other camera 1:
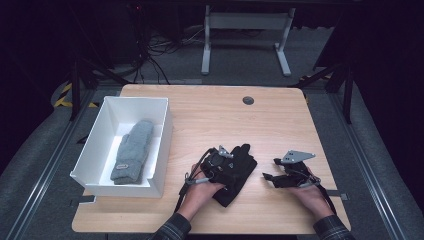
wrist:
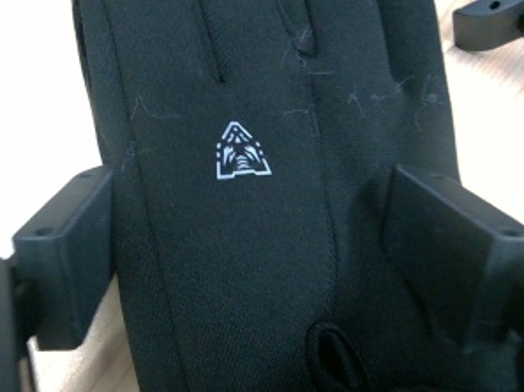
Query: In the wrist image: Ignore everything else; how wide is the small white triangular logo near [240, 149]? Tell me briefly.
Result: It's about 1.2 cm across.
